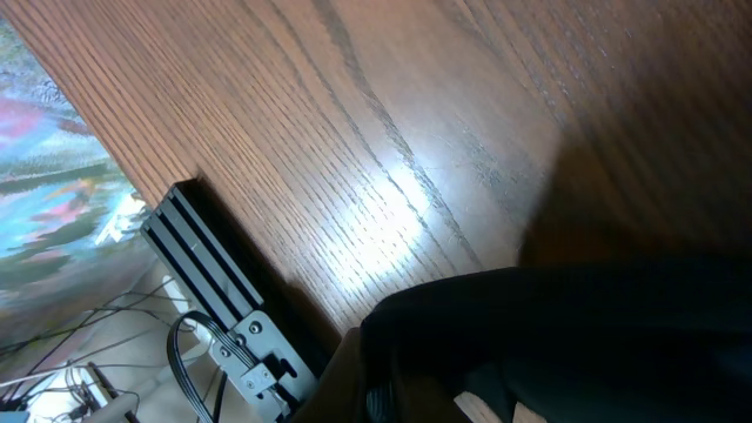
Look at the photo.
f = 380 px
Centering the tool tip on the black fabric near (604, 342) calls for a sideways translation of 11 centimeters to the right.
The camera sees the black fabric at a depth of 18 centimeters.
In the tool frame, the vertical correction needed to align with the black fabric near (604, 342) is 6 centimeters down.
